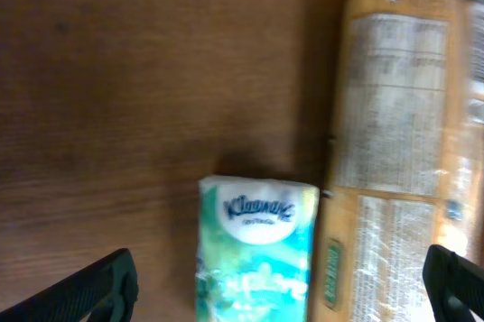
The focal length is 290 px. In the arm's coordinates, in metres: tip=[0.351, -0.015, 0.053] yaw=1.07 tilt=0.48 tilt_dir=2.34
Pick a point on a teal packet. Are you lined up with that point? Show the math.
Teal packet: at (257, 212)
Spot straight below the gripper: (269, 241)
Gap right in the picture ~ -0.005 m
Gap up in the picture ~ 0.012 m
Picture right, in the arm's axes = (cos(yaw), sin(yaw)) = (cos(1.07), sin(1.07)) = (0.480, 0.877)
Picture up, in the arm's axes = (-sin(yaw), cos(yaw)) = (-0.877, 0.480)
Move = gap right * picture right + gap up * picture up = -0.005 * (0.480, 0.877) + 0.012 * (-0.877, 0.480) = (-0.013, 0.001) m
Target = tip + move = (0.351, -0.015) + (-0.013, 0.001) = (0.338, -0.014) m
Distance to move = sqrt((-0.013)**2 + 0.001**2) = 0.013 m
Lined up (within 0.02 m)? 0.013 < 0.02, so yes
